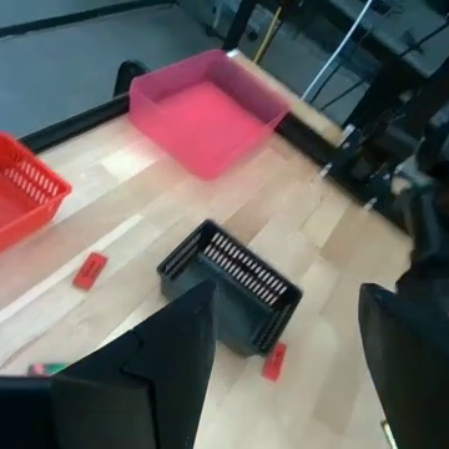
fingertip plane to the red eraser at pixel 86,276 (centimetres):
32
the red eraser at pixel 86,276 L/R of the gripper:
left
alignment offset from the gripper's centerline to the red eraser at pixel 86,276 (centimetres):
left: 20, down: 15
